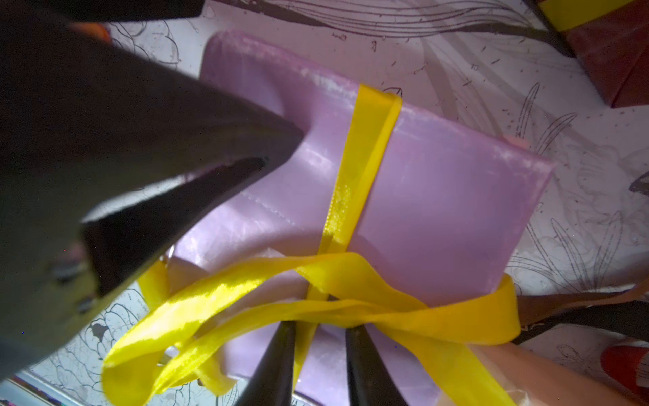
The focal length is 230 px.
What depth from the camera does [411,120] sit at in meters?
0.08

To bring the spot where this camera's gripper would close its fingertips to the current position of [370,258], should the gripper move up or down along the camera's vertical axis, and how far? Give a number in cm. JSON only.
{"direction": "up", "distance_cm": 2.9}

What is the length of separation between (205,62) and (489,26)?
0.562ft

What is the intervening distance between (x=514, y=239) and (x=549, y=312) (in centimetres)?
13.5

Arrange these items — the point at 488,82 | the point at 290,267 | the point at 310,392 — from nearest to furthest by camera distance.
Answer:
the point at 290,267
the point at 310,392
the point at 488,82

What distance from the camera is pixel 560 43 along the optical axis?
143 millimetres

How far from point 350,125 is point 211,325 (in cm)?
8.8

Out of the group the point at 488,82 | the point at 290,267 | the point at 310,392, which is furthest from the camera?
the point at 488,82

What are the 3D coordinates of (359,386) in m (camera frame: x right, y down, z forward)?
(0.012, 0.049, 0.063)

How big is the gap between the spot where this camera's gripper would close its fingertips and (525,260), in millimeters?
162

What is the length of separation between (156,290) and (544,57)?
0.24m

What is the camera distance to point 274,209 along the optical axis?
90 millimetres

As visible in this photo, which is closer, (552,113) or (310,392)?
(310,392)

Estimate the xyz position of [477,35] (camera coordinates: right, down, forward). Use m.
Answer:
(0.102, -0.097, 0.145)

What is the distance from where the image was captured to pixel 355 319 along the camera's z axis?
82 mm

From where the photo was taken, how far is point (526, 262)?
163mm

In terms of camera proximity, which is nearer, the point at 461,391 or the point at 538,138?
the point at 461,391

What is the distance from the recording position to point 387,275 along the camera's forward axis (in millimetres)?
89

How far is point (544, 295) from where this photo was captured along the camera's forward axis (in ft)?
0.54

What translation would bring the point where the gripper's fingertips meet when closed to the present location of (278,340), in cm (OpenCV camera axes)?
(-1.5, -0.5, -1.6)

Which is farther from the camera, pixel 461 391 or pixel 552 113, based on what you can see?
pixel 552 113

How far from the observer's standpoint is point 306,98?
0.08m

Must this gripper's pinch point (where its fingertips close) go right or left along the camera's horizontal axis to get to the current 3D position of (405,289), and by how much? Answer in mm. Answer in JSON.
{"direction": "right", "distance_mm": 33}

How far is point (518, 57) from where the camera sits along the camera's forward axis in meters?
0.15

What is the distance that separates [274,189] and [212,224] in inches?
1.18

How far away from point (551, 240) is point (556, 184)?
3.7 cm

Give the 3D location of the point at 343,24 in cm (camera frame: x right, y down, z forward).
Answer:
(1.7, -10.5, 14.8)
